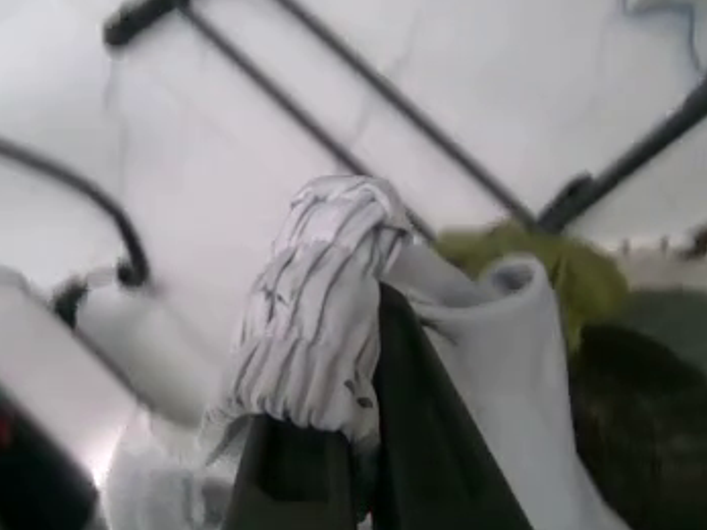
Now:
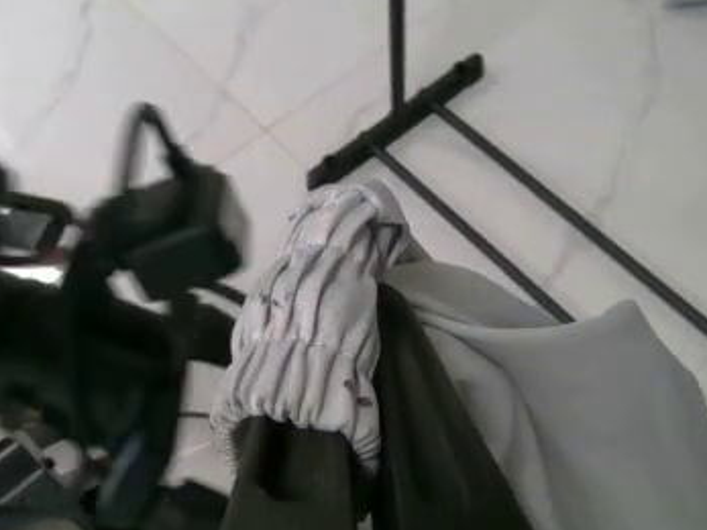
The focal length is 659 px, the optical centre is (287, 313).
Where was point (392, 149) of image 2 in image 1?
[195, 3]
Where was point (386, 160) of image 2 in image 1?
[189, 14]
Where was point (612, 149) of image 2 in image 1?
[409, 12]
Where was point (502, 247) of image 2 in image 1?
[306, 107]
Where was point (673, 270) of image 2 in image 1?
[460, 129]
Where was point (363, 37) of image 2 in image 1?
out of view
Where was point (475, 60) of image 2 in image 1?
out of view
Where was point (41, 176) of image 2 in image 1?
out of view
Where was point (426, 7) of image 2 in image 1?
out of view
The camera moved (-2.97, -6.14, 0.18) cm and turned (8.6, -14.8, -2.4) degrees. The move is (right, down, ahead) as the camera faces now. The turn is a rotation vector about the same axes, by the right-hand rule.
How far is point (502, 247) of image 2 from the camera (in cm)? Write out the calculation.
In image 1: (306, 107)
Lens distortion: small
With the camera's turn undone = (306, 107) rotated by (-8.6, 14.8, 2.4) degrees = (485, 210)
Parallax in y = 210 - 247 = -37 px
Pixels from centre = 210 - 313 = -103 px
Depth = (focal length * move down - pixels from centre * move ahead) / parallax = (659 * (-6.14) - (-103) * 0.18) / (-37) = (-4046.26 - (-18.54)) / (-37) = -4027.72 / (-37) = 108.9 cm
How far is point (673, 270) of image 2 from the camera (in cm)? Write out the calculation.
In image 1: (460, 129)
Lens distortion: small
With the camera's turn undone = (460, 129) rotated by (-8.6, 14.8, 2.4) degrees = (658, 230)
Parallax in y = 230 - 270 = -40 px
Pixels from centre = 230 - 313 = -83 px
Depth = (focal length * move down - pixels from centre * move ahead) / parallax = (659 * (-6.14) - (-83) * 0.18) / (-40) = (-4046.26 - (-14.94)) / (-40) = -4031.32 / (-40) = 100.8 cm
